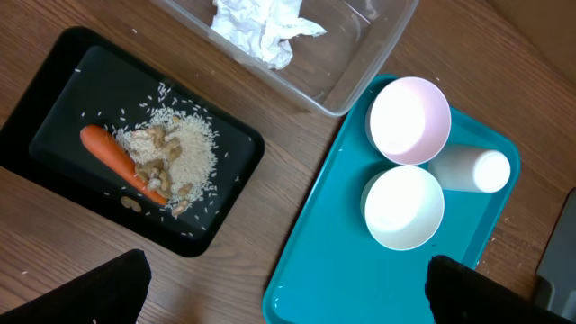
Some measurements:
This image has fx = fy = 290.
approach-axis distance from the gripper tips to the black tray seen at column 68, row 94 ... 296 mm
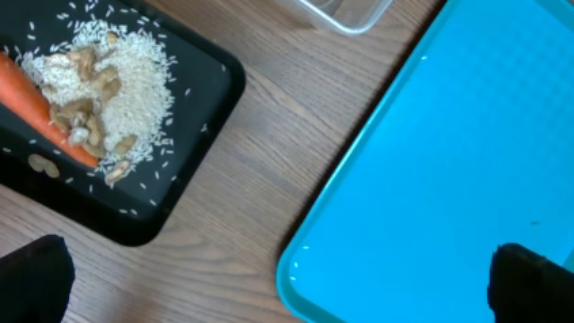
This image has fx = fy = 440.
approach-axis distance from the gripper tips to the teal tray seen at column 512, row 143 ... 330 mm
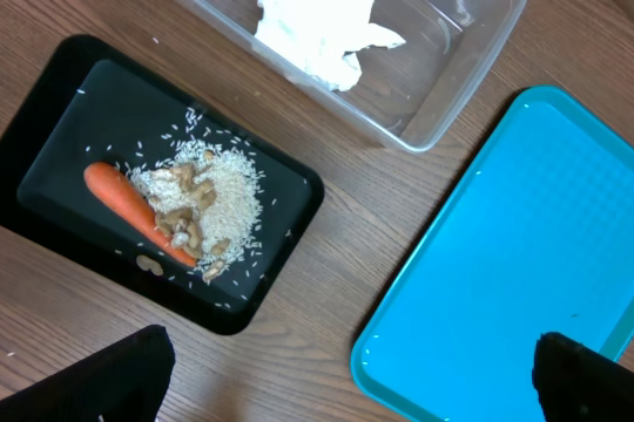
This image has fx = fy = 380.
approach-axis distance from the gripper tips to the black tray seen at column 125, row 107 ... 310 mm
